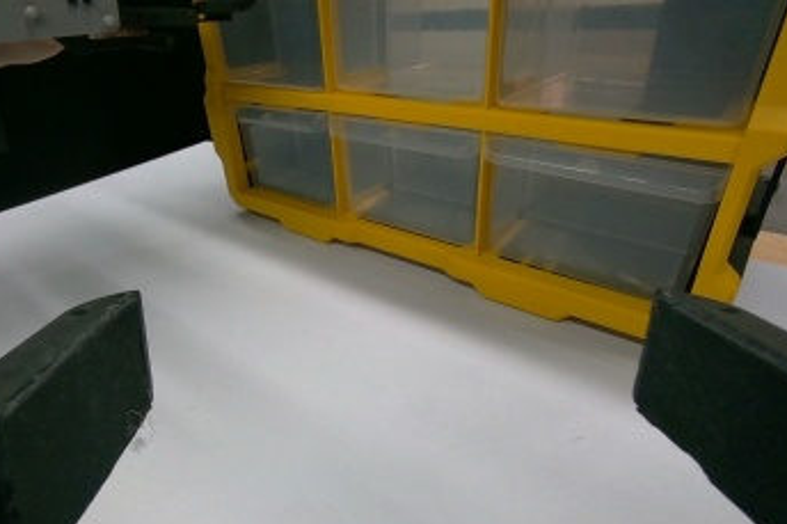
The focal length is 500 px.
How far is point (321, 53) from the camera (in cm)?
34.2
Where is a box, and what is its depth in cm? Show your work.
Location: (602, 213)
Opposite edges: (494, 204), (704, 233)
Size in the image = sqrt((704 - 494)^2 + (233 - 204)^2) = 212 px
Physical size: about 10.9 cm
Depth = focal length * physical size / size in the image = 500 * 10.9 / 212 = 25.7 cm
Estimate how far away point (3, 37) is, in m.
0.256
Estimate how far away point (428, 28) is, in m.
0.287
